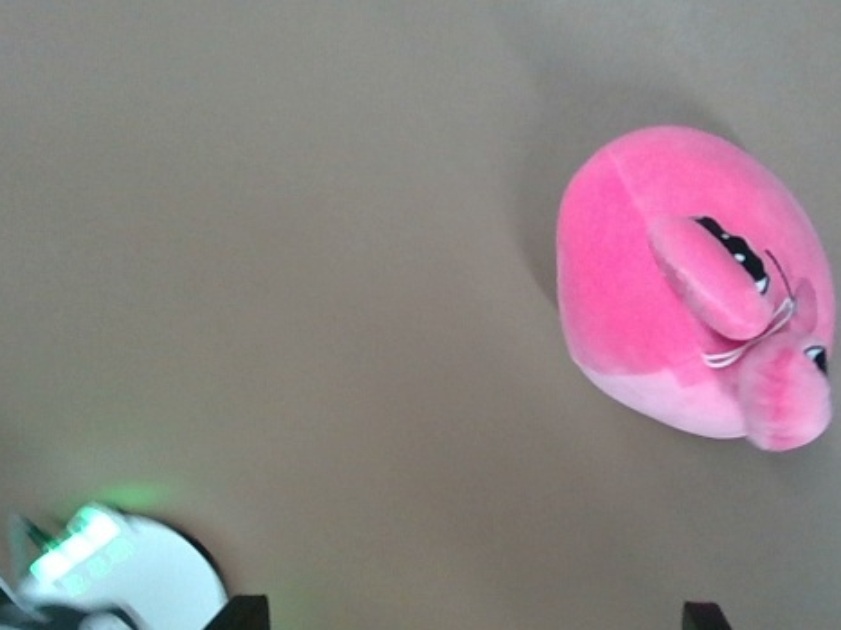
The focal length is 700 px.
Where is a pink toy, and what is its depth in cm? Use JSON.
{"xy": [697, 296], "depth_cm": 27.4}
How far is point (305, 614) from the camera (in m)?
0.616
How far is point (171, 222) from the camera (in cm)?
51.9
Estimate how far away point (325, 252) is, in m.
0.499
